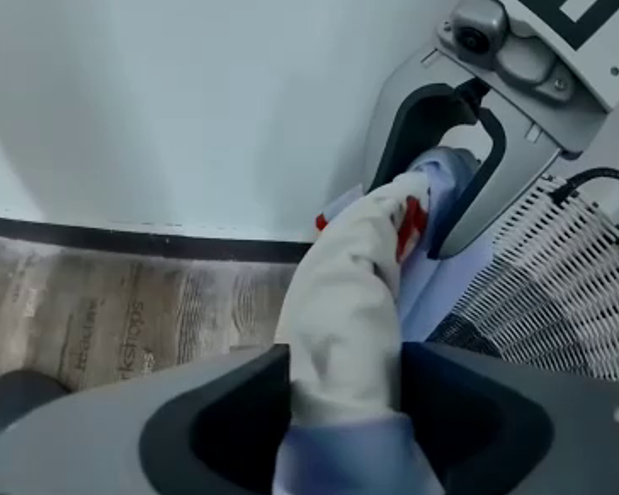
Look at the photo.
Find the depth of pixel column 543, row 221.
0.234 metres.
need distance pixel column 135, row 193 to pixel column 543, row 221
0.566 metres.
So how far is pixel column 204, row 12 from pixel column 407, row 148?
0.219 metres.
